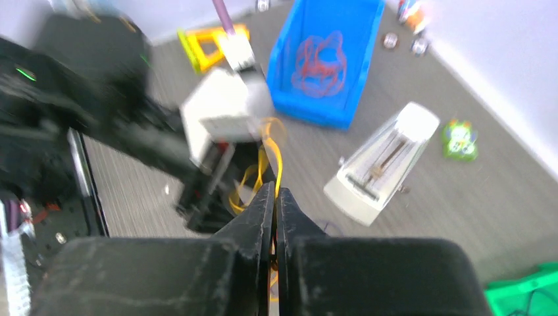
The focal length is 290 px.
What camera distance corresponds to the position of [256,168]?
296 mm

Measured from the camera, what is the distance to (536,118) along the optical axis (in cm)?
50.1

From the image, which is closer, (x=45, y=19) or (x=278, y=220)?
(x=278, y=220)

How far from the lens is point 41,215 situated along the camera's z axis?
423mm

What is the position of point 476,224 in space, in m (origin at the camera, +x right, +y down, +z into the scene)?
(0.314, 0.105, 0.451)

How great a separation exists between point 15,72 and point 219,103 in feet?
0.53

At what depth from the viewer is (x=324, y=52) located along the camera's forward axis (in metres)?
0.58

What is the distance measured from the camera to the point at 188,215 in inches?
10.50

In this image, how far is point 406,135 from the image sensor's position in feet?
0.96

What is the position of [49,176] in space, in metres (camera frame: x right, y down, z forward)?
(-0.332, 0.026, 0.404)

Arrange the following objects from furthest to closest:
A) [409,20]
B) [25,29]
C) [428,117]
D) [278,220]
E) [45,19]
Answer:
[409,20] → [25,29] → [428,117] → [45,19] → [278,220]

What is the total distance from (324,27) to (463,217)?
42.5 cm

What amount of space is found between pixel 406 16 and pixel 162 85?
53.8 cm

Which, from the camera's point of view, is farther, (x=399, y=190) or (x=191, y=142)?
(x=399, y=190)

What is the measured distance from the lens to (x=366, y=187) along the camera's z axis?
1.303 ft

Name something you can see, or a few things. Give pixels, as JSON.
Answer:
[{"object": "yellow strand", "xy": [279, 164]}]

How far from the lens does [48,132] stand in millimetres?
219

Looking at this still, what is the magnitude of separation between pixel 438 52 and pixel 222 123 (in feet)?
1.96
